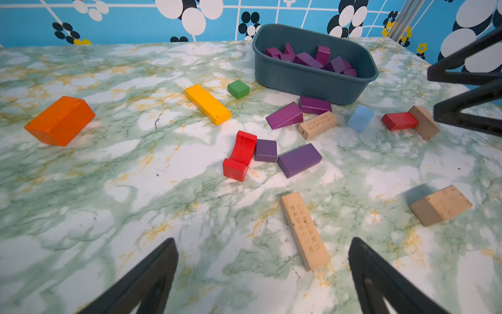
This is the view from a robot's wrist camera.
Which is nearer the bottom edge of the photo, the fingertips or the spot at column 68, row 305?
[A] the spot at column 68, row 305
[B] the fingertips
A
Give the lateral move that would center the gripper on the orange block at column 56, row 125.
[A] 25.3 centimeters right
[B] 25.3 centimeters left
B
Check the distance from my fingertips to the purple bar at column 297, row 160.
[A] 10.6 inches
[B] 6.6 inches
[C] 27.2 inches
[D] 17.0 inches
B
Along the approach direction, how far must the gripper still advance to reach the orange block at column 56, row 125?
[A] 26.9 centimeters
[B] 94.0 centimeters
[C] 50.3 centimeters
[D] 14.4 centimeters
D
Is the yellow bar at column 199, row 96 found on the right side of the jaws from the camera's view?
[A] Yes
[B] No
B
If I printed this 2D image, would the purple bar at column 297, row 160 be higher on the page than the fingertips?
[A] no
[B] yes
B
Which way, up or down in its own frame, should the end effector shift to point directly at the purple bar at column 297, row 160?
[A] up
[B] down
B
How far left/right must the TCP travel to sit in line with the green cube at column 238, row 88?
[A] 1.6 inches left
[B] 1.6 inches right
A
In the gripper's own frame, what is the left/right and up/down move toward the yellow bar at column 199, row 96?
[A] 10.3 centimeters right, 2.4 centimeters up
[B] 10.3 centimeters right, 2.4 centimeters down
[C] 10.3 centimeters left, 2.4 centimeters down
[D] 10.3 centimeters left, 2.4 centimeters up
D
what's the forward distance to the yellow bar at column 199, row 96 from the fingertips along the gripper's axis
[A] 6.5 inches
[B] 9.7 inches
B
